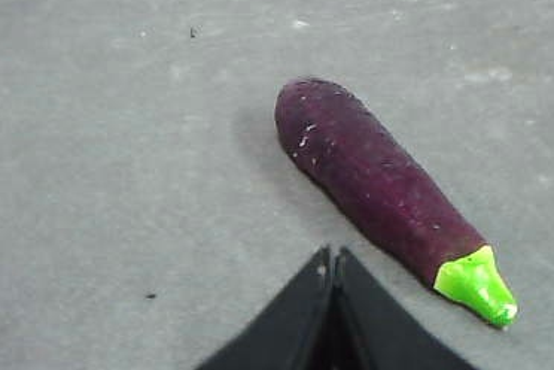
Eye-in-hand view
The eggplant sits 11.2 inches from the camera.
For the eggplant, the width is 1.5 inches.
